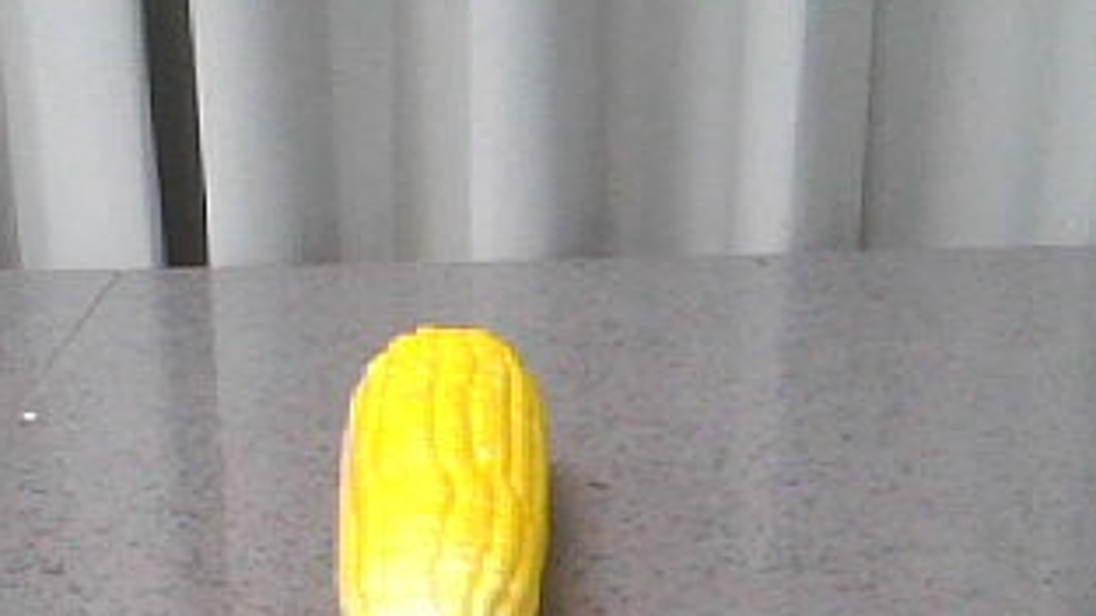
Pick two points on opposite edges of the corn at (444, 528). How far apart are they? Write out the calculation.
Real size ≈ 4.5 cm
Edge pixels: (341, 528), (548, 528)
Apparent size = 548 − 341 = 207 px
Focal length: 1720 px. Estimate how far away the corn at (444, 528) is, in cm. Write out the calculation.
Distance from the camera = focal length × real size ÷ apparent size = 1720 × 4.5 ÷ 207 = 37.4 cm
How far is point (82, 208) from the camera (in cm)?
75.8
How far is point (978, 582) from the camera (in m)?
0.411
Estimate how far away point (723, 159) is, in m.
0.722
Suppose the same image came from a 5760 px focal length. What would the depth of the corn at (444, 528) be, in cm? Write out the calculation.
Distance from the camera = focal length × real size ÷ apparent size = 5760 × 4.5 ÷ 207 = 125.2 cm
